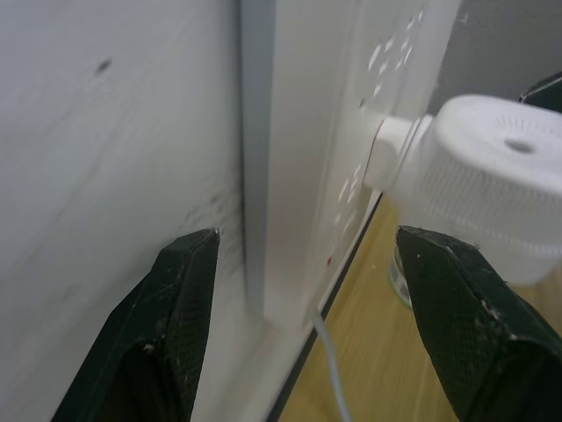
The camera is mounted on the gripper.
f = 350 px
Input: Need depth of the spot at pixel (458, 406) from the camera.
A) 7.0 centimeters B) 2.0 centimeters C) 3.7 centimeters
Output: A
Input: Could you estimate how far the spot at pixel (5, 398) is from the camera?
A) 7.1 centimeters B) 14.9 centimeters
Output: A
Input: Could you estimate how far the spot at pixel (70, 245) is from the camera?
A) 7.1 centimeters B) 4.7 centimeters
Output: A
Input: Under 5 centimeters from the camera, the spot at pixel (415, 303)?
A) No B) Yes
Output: A
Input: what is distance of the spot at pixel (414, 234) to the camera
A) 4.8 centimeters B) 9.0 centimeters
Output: B
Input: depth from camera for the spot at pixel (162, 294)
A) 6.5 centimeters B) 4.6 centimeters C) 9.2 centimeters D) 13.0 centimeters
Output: A
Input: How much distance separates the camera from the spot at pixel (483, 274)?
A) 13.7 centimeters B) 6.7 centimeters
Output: B
